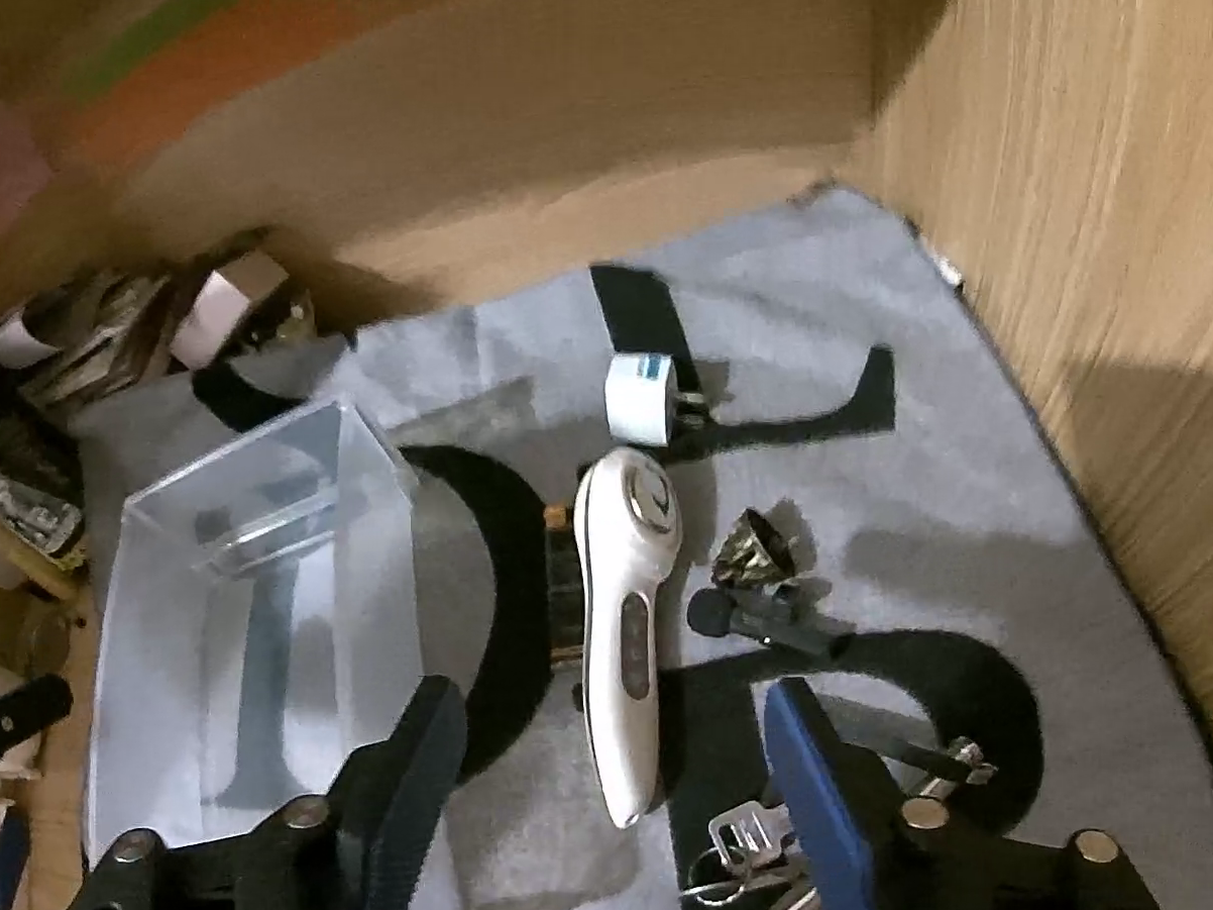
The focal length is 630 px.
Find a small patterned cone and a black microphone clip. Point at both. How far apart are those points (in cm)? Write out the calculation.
Small patterned cone: pixel (753, 555), depth ≈ 24.1 cm
Black microphone clip: pixel (758, 616), depth ≈ 23.7 cm
Offset in the image plane ≈ 2.4 cm
Depth offset = 24.1 - 23.7 = 0.4 cm
Total distance = √(offset in the image plane² + depth offset²) = √(2.4² + 0.4²) = 2.4 cm
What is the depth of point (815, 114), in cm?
33.6
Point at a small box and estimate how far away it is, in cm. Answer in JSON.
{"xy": [223, 313], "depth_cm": 31.8}
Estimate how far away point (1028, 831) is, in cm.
18.0
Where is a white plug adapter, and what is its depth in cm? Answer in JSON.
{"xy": [642, 394], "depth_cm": 28.4}
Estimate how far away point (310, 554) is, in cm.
31.7
